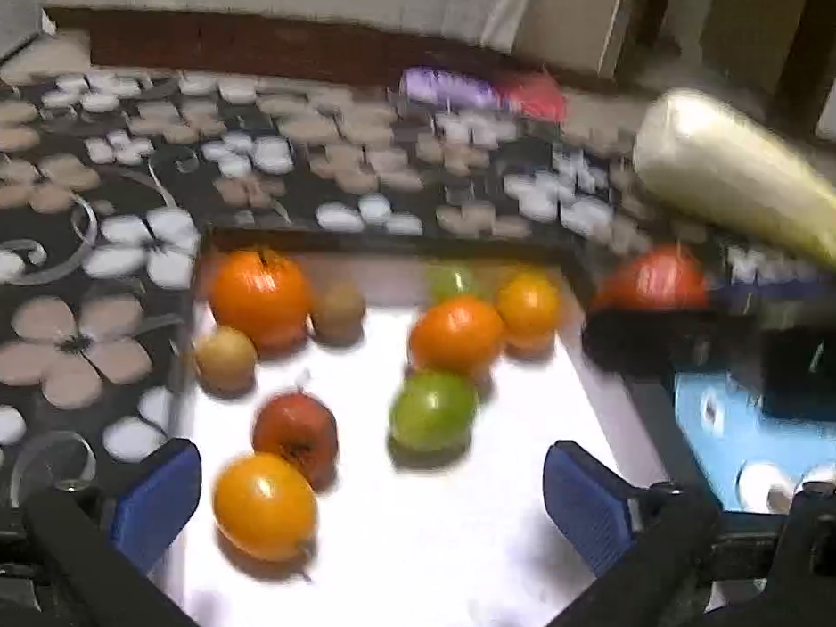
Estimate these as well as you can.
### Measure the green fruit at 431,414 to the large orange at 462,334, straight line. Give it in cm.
3.8 cm.

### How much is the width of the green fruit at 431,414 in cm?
3.1 cm.

